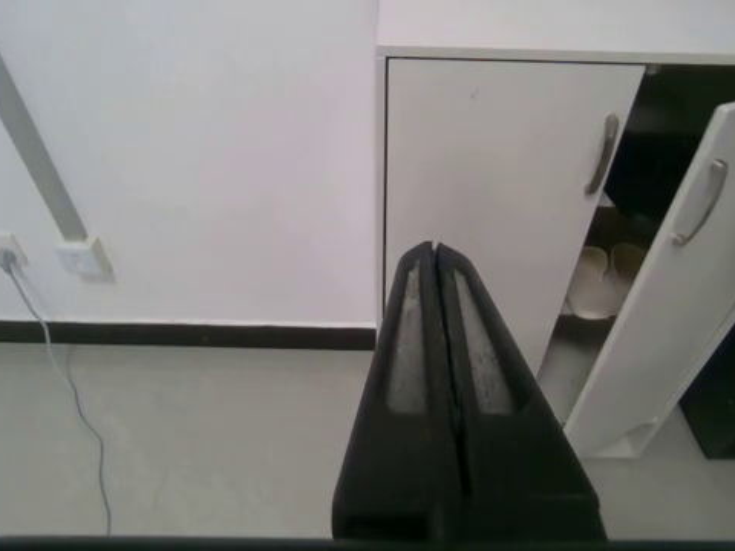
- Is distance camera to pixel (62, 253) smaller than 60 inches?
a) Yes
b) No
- a
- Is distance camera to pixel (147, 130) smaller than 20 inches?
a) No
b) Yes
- a
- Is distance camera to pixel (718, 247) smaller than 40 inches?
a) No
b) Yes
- b
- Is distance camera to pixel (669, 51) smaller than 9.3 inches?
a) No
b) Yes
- a
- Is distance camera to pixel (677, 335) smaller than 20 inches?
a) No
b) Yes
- a
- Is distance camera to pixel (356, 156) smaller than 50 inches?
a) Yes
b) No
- a
